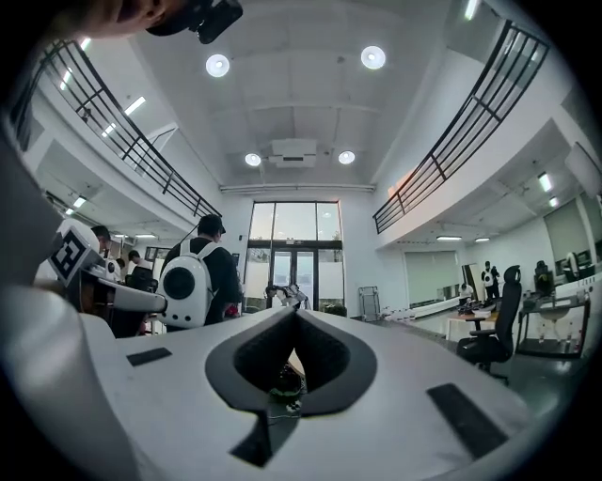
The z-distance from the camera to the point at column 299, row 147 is 386 centimeters.
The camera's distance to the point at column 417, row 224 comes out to 254 centimeters.
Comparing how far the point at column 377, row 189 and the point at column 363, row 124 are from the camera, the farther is the point at column 377, row 189.
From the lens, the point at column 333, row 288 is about 447 centimeters away.
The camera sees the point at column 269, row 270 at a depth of 469 centimeters.
